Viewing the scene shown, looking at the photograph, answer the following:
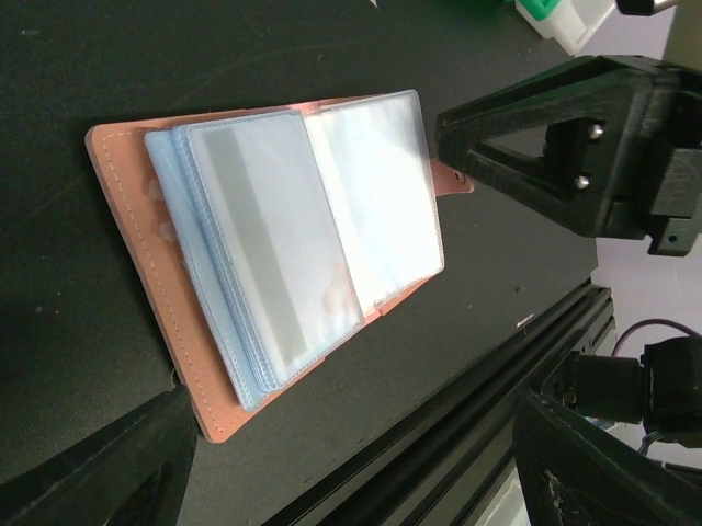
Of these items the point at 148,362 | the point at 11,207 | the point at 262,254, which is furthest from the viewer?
the point at 262,254

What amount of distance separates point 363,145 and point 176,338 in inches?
4.48

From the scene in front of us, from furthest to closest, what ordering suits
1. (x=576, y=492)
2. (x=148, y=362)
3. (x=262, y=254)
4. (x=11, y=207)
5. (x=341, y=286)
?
(x=341, y=286), (x=262, y=254), (x=148, y=362), (x=11, y=207), (x=576, y=492)

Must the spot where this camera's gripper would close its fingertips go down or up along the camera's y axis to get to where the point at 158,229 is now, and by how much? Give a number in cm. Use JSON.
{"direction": "up", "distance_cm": 4.4}

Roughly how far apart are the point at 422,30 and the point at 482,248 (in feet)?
0.507

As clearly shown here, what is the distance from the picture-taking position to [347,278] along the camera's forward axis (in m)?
0.186

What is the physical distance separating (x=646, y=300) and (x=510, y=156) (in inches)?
23.39

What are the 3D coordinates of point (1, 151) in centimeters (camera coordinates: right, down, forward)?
(-8.8, -2.9, 10.7)

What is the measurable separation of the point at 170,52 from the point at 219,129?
0.032 meters

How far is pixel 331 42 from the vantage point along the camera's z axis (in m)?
0.205

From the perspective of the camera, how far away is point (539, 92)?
199mm

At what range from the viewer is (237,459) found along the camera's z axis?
15.2cm

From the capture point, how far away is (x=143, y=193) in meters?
0.124

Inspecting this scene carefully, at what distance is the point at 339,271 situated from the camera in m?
0.183

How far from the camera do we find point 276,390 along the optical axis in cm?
15.3

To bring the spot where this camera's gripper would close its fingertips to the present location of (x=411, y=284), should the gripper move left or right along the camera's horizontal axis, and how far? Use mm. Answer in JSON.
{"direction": "right", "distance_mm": 30}

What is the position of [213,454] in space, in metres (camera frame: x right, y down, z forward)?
(-0.047, 0.064, 0.145)

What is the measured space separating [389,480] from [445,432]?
65 mm

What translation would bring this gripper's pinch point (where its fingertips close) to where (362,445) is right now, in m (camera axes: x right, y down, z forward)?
(0.004, 0.053, 0.110)

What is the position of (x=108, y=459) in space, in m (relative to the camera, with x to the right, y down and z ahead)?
(-0.036, 0.029, 0.063)

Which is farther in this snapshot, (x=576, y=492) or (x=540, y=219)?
(x=540, y=219)

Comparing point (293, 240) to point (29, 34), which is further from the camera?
point (293, 240)

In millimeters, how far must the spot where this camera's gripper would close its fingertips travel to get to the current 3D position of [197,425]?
71

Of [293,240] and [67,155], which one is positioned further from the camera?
[293,240]

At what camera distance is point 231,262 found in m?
0.142

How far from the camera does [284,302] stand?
0.519 ft

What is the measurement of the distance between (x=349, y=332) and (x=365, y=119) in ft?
0.309
